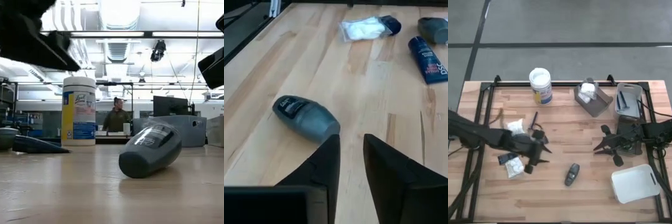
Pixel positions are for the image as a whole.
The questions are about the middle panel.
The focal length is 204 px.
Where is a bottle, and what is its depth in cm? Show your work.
Position in the image: (306, 117)
Endpoints: (298, 132), (316, 102)
Span in pixels = √((316 − 298)² + (132 − 102)²) = 35 px
Actual span ≈ 4.4 cm
Distance = focal length × actual span / span in pixels = 204 × 4.4 / 35 = 25.6 cm
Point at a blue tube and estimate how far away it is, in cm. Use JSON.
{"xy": [429, 59], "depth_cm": 34.2}
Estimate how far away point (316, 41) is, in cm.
44.1
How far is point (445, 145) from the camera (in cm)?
24.4
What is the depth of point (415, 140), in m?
0.252
